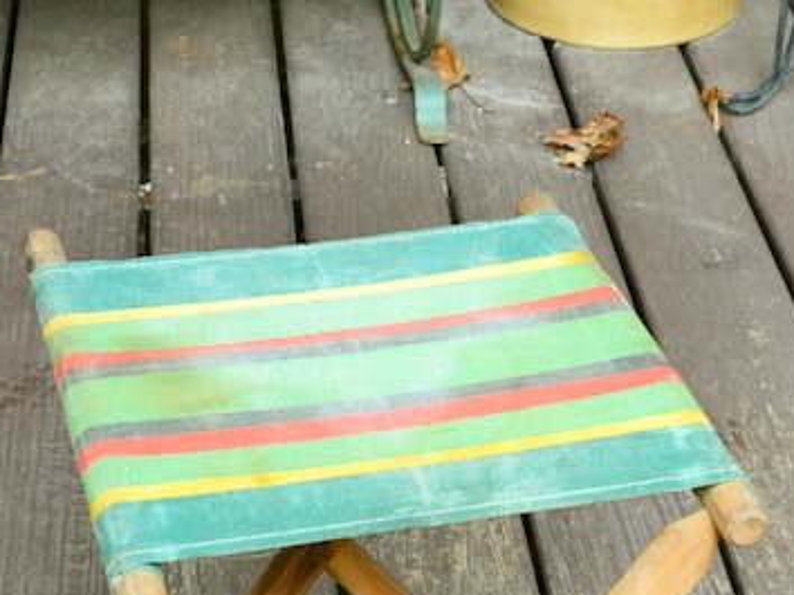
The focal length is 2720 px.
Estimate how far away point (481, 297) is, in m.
1.56
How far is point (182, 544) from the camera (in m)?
1.36
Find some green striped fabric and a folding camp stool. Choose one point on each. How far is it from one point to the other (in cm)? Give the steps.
Green striped fabric: pixel (362, 389), depth ≈ 148.1 cm
Folding camp stool: pixel (353, 461), depth ≈ 142.6 cm
Difference across the image ≈ 4.4 cm
Depth difference = 148.1 − 142.6 = 5.5 cm
Distance = √(difference across the image² + depth difference²) = √(4.4² + 5.5²) = 7.0 cm
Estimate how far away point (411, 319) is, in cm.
153.5
